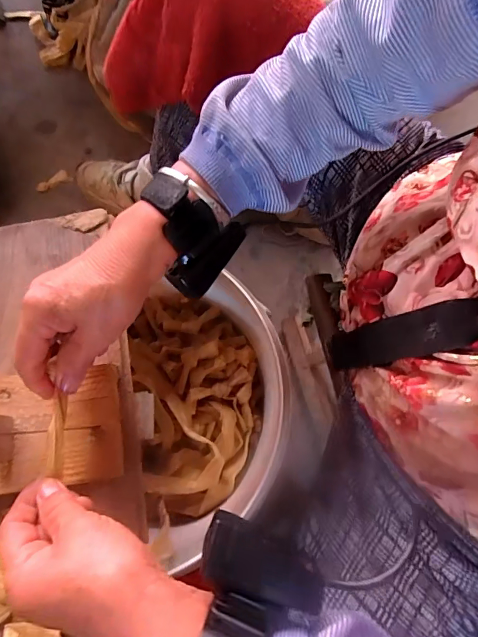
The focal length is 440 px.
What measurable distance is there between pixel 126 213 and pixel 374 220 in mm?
226

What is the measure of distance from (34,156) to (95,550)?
2.594ft

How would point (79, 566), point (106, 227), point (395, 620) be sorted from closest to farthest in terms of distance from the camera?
1. point (79, 566)
2. point (395, 620)
3. point (106, 227)

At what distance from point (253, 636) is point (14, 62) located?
1074 mm

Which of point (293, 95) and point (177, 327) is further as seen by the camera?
point (177, 327)

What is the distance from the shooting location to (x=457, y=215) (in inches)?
10.03

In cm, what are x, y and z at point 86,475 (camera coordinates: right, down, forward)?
(-12.0, 12.0, 35.3)

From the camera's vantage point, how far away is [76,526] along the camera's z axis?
0.272m

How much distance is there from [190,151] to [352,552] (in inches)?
13.40

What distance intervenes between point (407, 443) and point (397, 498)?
0.065 meters

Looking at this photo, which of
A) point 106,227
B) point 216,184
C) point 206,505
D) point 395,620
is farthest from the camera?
point 206,505

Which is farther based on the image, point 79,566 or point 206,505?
point 206,505

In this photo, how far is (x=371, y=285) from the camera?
0.340 m

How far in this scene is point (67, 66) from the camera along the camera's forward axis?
0.877m

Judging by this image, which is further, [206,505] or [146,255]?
[206,505]

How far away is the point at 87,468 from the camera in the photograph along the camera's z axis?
1.161ft

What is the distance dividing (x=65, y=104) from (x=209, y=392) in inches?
27.93

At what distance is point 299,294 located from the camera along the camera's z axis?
2.499 feet

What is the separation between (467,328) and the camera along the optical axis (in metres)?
0.277

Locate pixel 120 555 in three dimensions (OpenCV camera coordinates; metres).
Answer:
(-0.068, 0.132, 0.262)

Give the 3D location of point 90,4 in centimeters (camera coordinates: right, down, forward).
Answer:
(-30.1, -63.8, 80.3)

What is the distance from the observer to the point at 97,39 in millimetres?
760

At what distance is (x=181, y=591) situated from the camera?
0.266 meters
